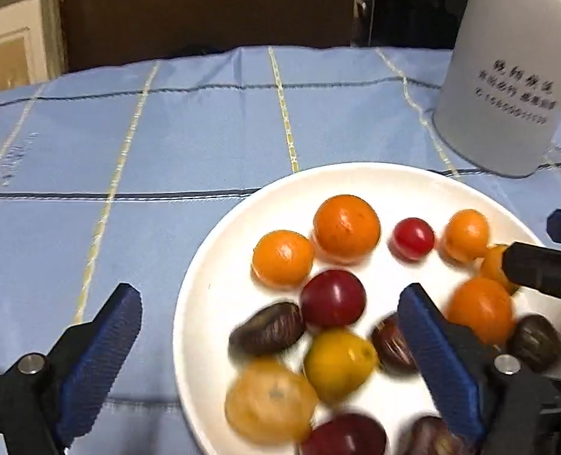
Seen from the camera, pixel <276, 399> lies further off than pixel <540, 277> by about 35 mm.
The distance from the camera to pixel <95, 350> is 82 mm.
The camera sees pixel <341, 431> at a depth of 142 mm.
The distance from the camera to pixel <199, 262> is 207 mm.
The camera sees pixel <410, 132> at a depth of 362 mm.
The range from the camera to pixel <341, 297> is 191 mm.
